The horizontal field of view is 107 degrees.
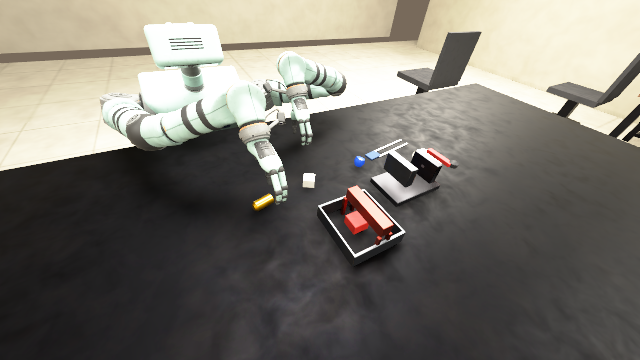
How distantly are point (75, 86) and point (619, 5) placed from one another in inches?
288.20

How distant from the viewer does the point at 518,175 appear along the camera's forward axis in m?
0.83

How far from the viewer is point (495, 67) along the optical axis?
15.653ft

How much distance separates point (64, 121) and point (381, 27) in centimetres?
699.2

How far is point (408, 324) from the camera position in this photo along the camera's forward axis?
45.2cm

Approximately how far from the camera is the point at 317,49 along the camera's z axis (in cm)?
525.3

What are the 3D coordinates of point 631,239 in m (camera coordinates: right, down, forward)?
(0.846, 0.162, 0.651)

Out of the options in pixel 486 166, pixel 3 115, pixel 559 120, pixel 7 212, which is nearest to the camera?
pixel 7 212

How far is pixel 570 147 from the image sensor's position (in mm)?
1011

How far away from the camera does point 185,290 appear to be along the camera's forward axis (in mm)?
468

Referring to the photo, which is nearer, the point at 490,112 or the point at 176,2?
the point at 490,112

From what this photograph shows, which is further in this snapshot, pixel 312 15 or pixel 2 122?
pixel 312 15

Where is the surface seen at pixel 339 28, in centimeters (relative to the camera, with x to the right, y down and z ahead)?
(49.2, -382.1, 605.0)

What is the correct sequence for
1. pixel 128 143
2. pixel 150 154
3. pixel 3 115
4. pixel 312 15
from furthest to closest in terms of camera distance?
pixel 312 15 > pixel 3 115 > pixel 128 143 > pixel 150 154

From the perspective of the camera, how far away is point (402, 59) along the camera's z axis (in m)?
5.15

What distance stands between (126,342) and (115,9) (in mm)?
5658

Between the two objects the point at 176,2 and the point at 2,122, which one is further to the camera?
the point at 176,2

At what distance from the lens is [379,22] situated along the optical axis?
649.0cm

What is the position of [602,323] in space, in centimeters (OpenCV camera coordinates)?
(56.5, 28.7, 47.9)

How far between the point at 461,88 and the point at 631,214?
1.00 m

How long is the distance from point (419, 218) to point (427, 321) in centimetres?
26.3

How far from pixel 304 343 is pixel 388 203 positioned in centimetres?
41.1

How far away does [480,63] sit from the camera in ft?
16.35
